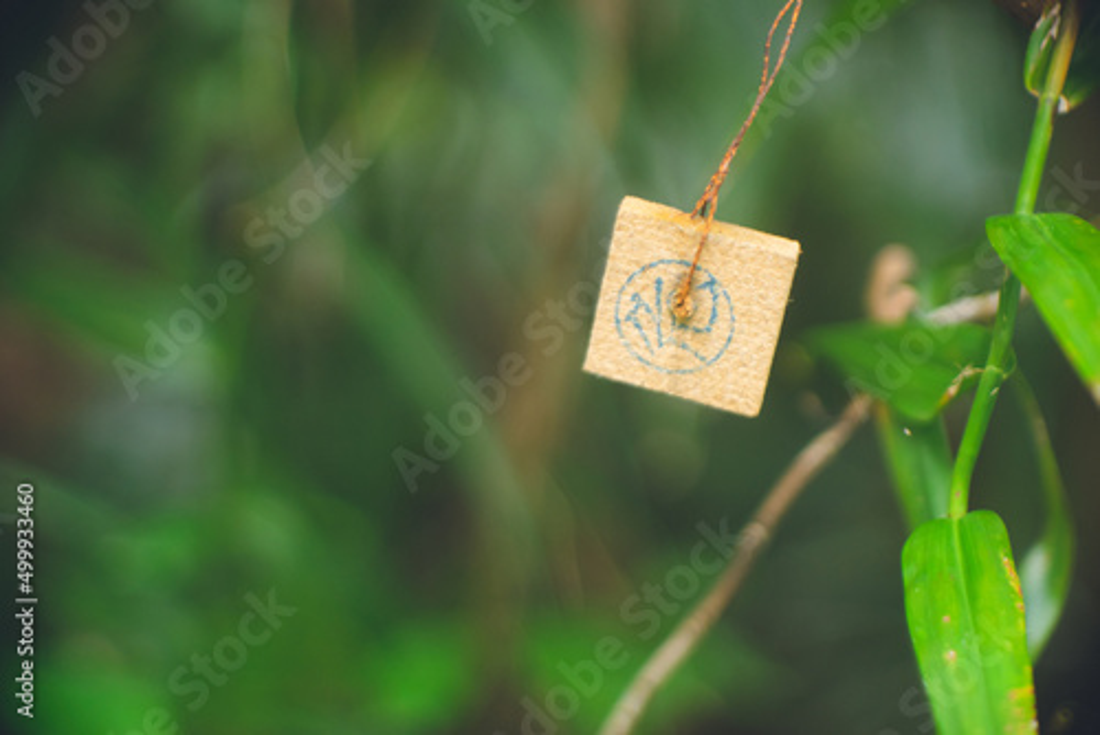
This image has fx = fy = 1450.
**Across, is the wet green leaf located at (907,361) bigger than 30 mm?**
no

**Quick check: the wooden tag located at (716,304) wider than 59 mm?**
no

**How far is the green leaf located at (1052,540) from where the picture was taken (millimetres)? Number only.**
262

